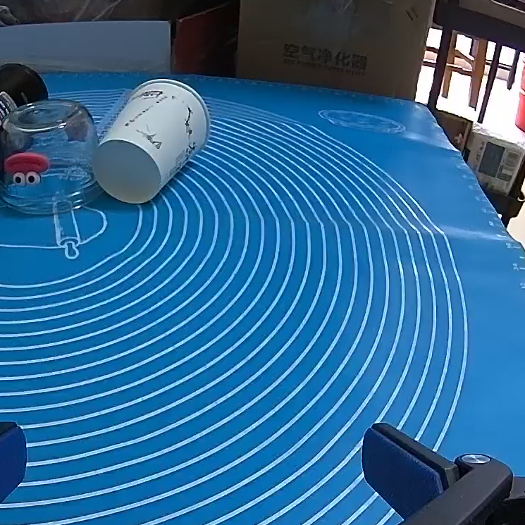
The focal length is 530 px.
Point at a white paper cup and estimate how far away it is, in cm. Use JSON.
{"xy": [151, 140], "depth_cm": 32.4}
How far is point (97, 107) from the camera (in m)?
0.495
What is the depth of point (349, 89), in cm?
60.9
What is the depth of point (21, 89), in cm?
39.3
